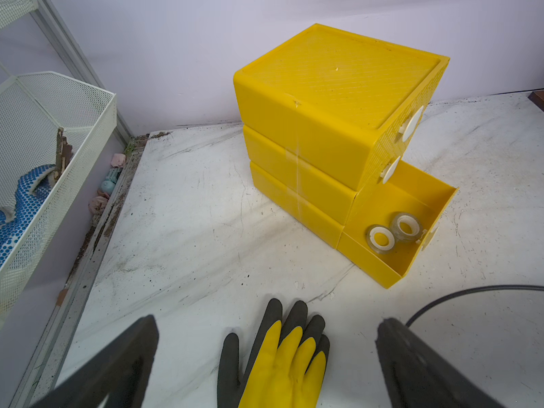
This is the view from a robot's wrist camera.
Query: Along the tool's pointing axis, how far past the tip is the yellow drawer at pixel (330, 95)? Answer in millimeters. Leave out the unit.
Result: 221
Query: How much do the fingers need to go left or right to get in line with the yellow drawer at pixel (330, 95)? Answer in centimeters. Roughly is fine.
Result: 7 to the right
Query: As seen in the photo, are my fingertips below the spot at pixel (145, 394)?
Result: no
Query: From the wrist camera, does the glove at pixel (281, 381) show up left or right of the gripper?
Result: right
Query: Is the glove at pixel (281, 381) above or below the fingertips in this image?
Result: below
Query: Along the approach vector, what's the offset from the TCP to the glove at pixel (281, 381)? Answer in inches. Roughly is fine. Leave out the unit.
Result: 4
